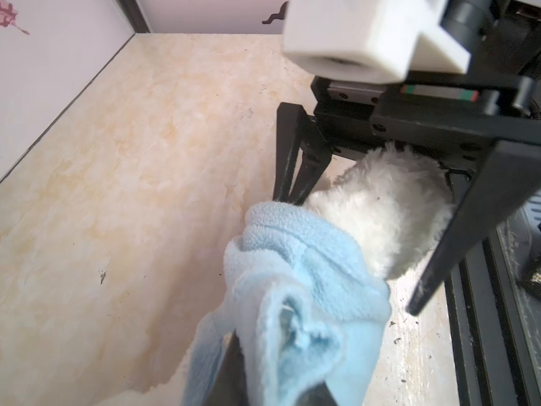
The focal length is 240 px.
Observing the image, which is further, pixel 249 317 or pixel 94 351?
pixel 94 351

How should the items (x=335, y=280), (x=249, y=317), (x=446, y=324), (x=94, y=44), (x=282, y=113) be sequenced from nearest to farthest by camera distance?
(x=249, y=317) < (x=335, y=280) < (x=282, y=113) < (x=446, y=324) < (x=94, y=44)

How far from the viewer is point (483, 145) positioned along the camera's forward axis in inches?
3.87

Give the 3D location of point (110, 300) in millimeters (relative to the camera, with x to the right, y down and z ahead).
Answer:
(-201, 114, 298)

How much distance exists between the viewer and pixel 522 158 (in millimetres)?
87

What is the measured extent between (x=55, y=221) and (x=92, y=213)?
0.197 feet

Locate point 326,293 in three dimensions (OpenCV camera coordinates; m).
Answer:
(0.024, 0.036, 0.103)

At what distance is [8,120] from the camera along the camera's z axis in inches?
17.29

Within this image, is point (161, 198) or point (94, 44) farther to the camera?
point (94, 44)

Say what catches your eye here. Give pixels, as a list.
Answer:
- light blue shirt (301,281)

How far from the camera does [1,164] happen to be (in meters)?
0.435

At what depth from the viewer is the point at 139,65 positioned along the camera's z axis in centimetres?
55.2

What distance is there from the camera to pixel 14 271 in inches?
13.00

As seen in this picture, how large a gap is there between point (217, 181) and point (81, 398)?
0.905 feet

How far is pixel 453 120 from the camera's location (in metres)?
0.100

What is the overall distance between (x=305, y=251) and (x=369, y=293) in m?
0.034

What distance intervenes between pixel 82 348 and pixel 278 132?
0.322 m

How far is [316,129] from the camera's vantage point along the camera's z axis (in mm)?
166
